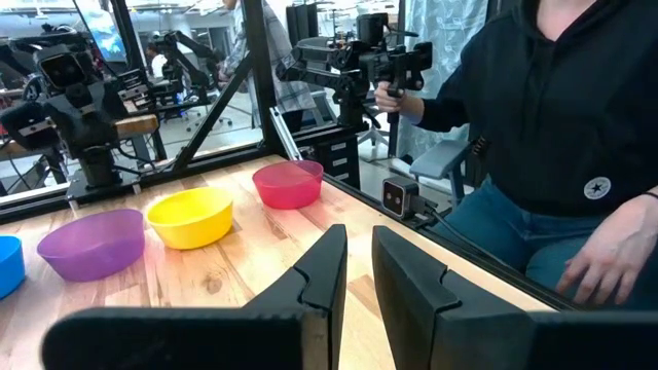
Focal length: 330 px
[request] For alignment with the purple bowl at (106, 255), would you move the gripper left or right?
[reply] left
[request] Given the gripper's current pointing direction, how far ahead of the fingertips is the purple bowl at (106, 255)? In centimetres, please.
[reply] 24.8
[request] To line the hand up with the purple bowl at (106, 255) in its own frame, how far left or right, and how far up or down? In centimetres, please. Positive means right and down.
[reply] [-28.1, 15.4]
